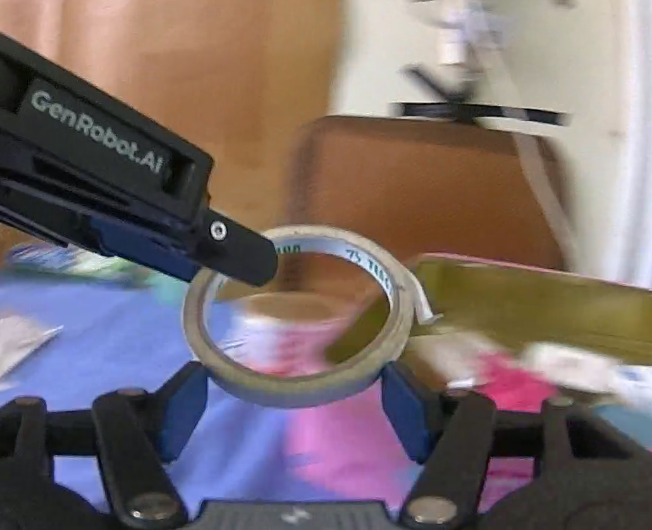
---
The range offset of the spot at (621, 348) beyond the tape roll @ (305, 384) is 309 millimetres.
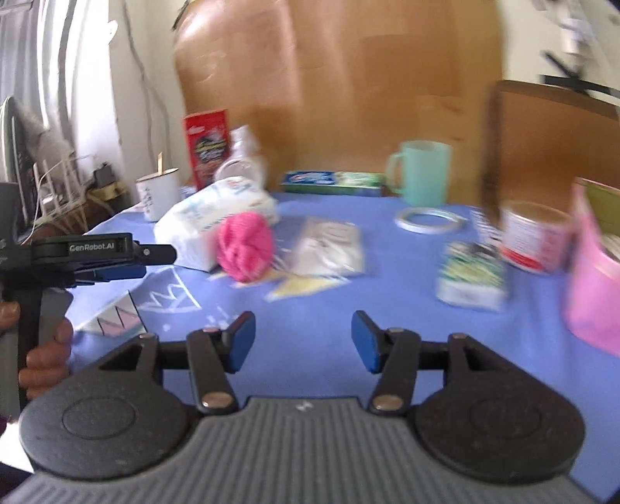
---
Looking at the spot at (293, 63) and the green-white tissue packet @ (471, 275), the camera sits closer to the green-white tissue packet @ (471, 275).
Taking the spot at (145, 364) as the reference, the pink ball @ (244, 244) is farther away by 191 millimetres.
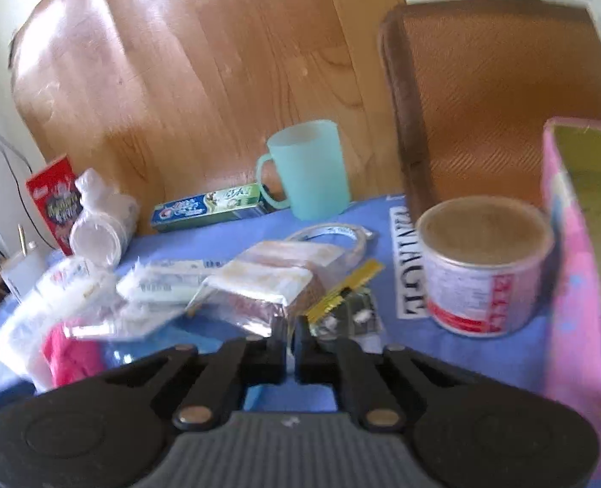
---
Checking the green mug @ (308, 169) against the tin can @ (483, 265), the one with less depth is the tin can.
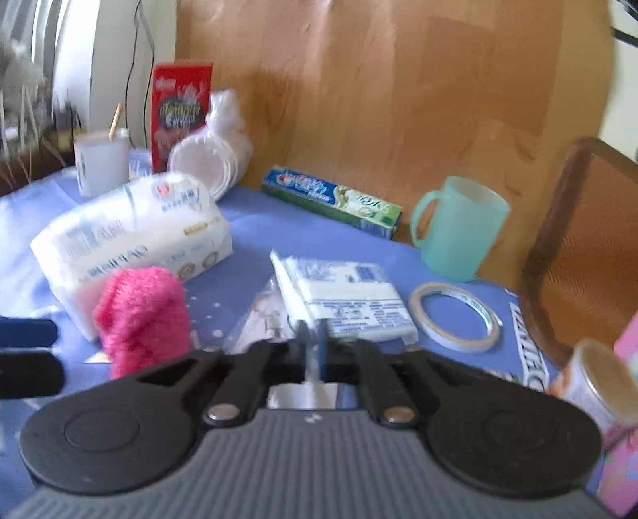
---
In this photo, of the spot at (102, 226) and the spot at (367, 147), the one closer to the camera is the spot at (102, 226).
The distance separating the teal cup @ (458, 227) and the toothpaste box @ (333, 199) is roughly 170 millimetres.
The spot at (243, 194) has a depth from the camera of 417 millimetres.
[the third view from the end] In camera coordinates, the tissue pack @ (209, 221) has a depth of 293 millimetres.
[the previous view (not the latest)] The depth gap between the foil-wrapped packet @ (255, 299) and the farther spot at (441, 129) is 155 millimetres.
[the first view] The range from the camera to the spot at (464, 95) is 570 millimetres.
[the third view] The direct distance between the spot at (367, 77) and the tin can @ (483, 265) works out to 302 millimetres.
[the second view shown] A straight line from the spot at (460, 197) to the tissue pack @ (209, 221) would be 427 millimetres long.
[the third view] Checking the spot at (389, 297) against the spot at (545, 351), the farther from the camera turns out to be the spot at (389, 297).
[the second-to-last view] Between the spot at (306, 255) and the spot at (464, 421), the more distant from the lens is the spot at (306, 255).
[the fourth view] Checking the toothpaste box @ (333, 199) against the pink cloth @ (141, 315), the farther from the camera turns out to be the toothpaste box.
